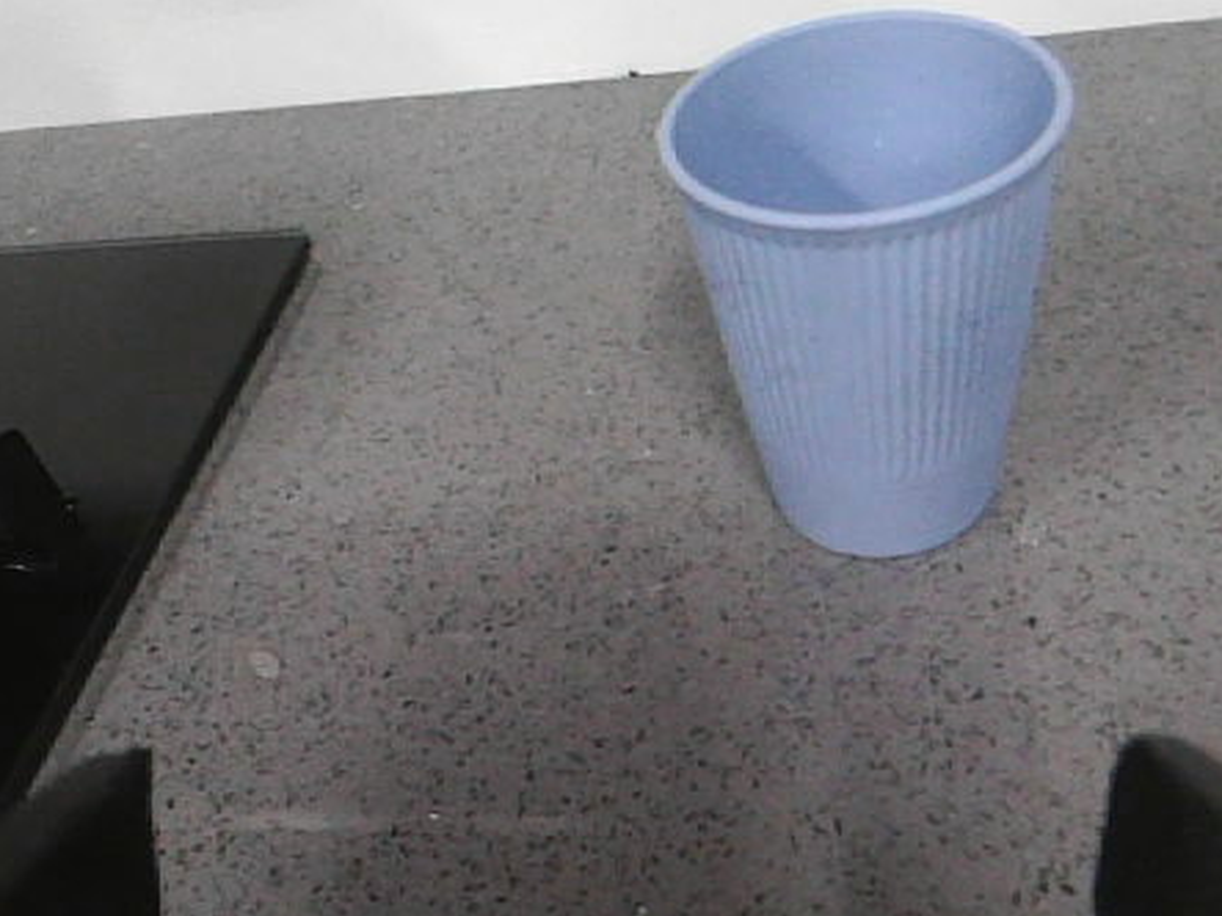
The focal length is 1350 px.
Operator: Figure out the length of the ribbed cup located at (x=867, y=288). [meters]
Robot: The maximum extent of the ribbed cup located at (x=867, y=288) is roughly 0.117 meters.
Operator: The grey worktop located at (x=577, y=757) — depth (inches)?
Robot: Looking through the camera, the grey worktop located at (x=577, y=757) is about 11.8 inches away.
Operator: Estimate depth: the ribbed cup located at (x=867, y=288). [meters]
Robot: From the viewpoint of this photo, the ribbed cup located at (x=867, y=288) is 0.253 meters away.
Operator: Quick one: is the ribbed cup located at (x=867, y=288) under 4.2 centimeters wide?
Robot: No
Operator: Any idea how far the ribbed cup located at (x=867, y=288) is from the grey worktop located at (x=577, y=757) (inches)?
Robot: Going straight from the ribbed cup located at (x=867, y=288) to the grey worktop located at (x=577, y=757) covers 4.8 inches.
